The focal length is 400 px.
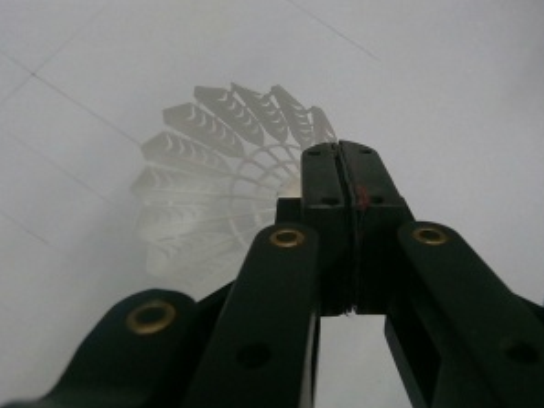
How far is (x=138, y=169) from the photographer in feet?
0.660

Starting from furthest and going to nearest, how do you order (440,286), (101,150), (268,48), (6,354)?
(268,48)
(101,150)
(6,354)
(440,286)

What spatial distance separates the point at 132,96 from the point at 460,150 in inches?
7.06

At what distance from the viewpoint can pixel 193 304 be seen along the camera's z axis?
2.63 inches

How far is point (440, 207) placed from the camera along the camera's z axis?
207 mm

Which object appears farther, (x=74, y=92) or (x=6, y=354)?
(x=74, y=92)

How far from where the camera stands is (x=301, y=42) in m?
0.225

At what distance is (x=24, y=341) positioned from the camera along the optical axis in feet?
0.590

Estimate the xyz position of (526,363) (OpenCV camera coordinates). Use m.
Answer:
(0.035, 0.022, 0.050)

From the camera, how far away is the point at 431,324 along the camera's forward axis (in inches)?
2.47

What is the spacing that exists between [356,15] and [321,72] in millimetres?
46

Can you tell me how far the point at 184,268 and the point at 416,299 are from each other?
14.0cm

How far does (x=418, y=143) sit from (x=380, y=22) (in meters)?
0.080

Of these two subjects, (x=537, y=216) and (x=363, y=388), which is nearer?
(x=363, y=388)

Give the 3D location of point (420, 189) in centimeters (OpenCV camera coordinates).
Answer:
(8.1, -0.8, 20.9)

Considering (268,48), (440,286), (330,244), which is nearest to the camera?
(440,286)

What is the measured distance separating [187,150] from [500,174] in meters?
0.172

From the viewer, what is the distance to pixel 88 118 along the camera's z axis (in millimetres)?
206

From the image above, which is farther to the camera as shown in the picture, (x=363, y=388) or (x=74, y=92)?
(x=74, y=92)

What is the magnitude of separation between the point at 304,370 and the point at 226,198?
0.484 ft

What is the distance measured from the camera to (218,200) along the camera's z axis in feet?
0.644

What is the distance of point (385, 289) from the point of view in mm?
87

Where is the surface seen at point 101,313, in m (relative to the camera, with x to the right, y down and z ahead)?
(-0.074, 0.049, 0.184)
